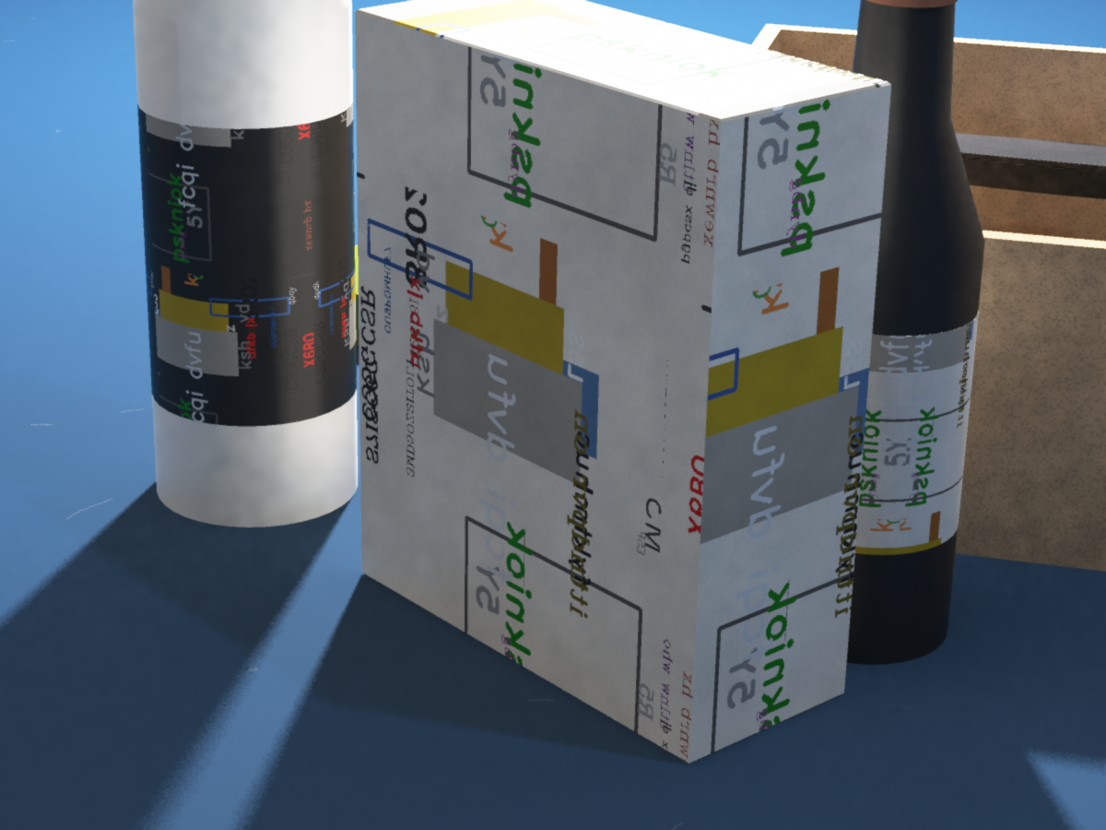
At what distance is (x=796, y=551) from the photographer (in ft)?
2.295

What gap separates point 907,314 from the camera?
711 mm

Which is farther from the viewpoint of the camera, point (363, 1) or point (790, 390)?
point (363, 1)

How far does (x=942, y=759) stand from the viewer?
2.307 ft

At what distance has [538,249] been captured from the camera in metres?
0.693

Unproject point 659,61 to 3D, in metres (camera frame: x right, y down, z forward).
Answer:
(0.031, -0.104, 0.679)

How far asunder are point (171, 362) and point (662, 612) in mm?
235

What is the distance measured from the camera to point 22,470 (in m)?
0.888

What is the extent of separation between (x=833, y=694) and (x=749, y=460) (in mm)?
104

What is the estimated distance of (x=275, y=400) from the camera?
32.60 inches

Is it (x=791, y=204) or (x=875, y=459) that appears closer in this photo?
(x=791, y=204)

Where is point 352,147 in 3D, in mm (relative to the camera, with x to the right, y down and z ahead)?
(-72, -96, 828)

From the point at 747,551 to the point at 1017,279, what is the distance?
0.174 m

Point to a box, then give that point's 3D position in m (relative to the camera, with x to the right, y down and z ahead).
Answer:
[617,350], at (0.019, -0.019, 0.676)

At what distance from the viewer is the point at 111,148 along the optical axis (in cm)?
130.0

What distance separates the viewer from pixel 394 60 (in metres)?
0.725

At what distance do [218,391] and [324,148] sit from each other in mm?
96

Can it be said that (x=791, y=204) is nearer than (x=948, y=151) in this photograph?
Yes
